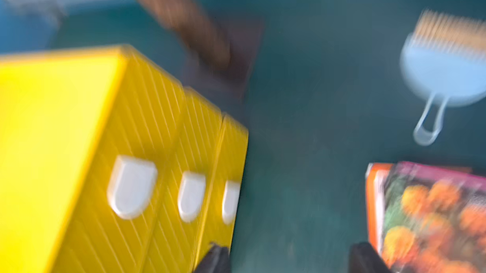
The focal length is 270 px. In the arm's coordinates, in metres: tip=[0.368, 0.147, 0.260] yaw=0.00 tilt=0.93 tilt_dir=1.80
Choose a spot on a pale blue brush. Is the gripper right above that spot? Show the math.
Pale blue brush: pixel (453, 74)
Spot straight below the gripper: (348, 254)
Gap right in the image ≈ 0.151 m
Gap up in the image ≈ 0.197 m
Image right, in the arm's axes = (cos(yaw), sin(yaw)) = (cos(0.00), sin(0.00)) = (1.000, 0.000)
Image up, in the arm's axes = (-sin(yaw), cos(yaw)) = (0.000, 1.000)
Move = gap right × image right + gap up × image up = 0.151 × (1.000, 0.000) + 0.197 × (0.000, 1.000) = (0.151, 0.197) m
Target = tip + move = (0.368, 0.147) + (0.151, 0.197) = (0.519, 0.344) m
Length of the move = √(0.151² + 0.197²) = 0.248 m
Lined up (within 0.02 m)? 0.248 ≥ 0.02, so no
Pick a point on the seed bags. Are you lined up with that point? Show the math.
Seed bags: pixel (449, 249)
Spot straight below the gripper: (348, 254)
Gap right in the image ≈ 0.101 m
Gap up in the image ≈ 0.006 m
Image right, in the arm's axes = (cos(yaw), sin(yaw)) = (cos(0.00), sin(0.00)) = (1.000, 0.000)
Image up, in the arm's axes = (-sin(yaw), cos(yaw)) = (0.000, 1.000)
Move = gap right × image right + gap up × image up = 0.101 × (1.000, 0.000) + 0.006 × (0.000, 1.000) = (0.101, 0.006) m
Target = tip + move = (0.368, 0.147) + (0.101, 0.006) = (0.469, 0.153) m
Length of the move = √(0.101² + 0.006²) = 0.101 m
Lined up (within 0.02 m)? 0.101 ≥ 0.02, so no
